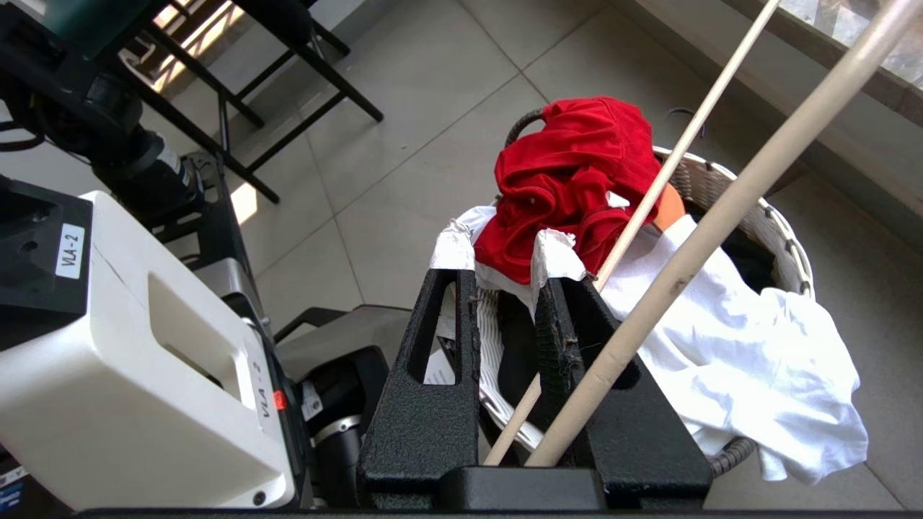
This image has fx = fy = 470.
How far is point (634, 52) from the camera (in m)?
0.99
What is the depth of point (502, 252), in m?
0.52
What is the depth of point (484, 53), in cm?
121.7
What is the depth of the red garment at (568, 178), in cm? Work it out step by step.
Physical size ≈ 22.6 cm
Edges: (508, 277), (617, 100)
Apparent size = √((617 - 508)² + (277 - 100)²) = 208 px
Depth = focal length × physical size / apparent size = 470 × 22.6 / 208 = 51.1 cm
